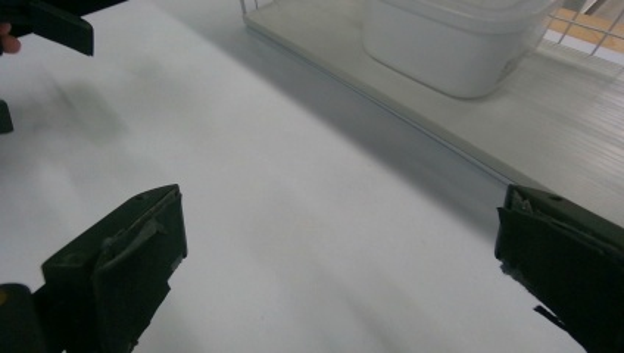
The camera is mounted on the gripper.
Can you tell how far the spot at (399, 169) is from the camera? I need it in cm.
Around 22.2cm.

How much further from the camera does the spot at (71, 25) appear to be than the spot at (139, 264)? I need it in cm.
15.9cm, approximately.

For the spot at (433, 293) and the spot at (368, 165), which is farther from the camera?
The spot at (368, 165) is the more distant one.

Give the depth of the spot at (28, 153) relative to the camera. I need it in cm.
It's 25.0cm away.

Judge whether the spot at (426, 103) lies more than 51cm away from the camera.
No.

How much distance lies between the spot at (139, 264) and the spot at (71, 25), point to point? I need it in cm.
It comes to 24.4cm.

